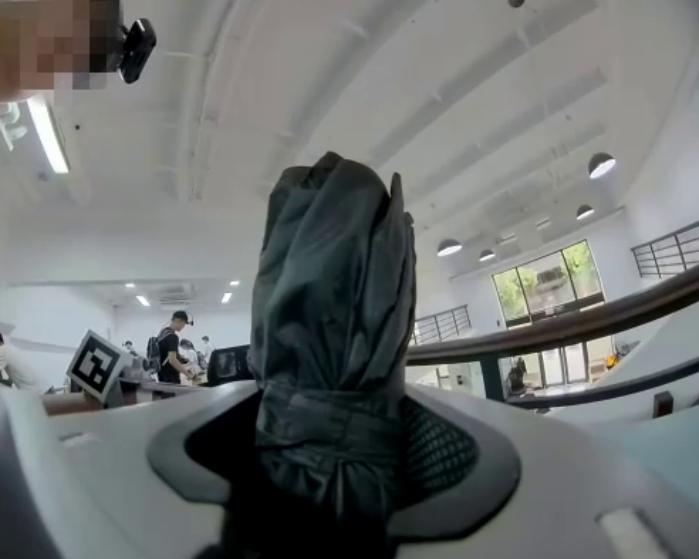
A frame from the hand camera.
How far does the umbrella at (333, 275) lie from the point of view of this shot? Report lengths in m. Leave out the unit.
0.08
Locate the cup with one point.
No cup in this image
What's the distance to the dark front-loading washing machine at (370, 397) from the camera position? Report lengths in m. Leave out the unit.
Not visible
